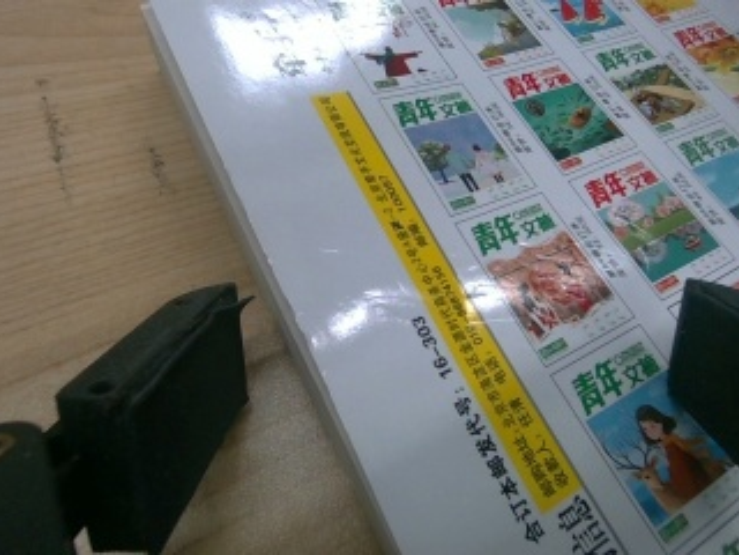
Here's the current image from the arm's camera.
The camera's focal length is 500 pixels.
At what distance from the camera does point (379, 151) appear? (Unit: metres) 0.110 metres
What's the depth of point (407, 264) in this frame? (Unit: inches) 3.9 inches
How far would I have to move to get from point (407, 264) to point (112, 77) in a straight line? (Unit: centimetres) 10.4 centimetres
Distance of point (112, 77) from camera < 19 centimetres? yes
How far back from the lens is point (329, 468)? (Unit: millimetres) 100 millimetres
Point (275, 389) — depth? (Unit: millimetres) 106 millimetres
